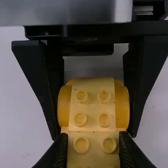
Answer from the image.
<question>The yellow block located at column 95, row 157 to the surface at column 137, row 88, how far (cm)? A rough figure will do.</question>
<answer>Just about 5 cm.</answer>
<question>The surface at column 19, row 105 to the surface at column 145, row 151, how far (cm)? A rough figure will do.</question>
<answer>Just about 12 cm.</answer>
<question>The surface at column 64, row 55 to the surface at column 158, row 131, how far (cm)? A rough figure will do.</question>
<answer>Just about 11 cm.</answer>
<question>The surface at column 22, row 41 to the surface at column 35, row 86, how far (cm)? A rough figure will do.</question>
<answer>Just about 3 cm.</answer>
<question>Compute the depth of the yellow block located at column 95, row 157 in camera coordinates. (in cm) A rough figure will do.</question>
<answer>The camera is 9 cm from the yellow block located at column 95, row 157.</answer>
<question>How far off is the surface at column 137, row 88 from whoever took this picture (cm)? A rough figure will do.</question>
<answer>Maybe 10 cm.</answer>
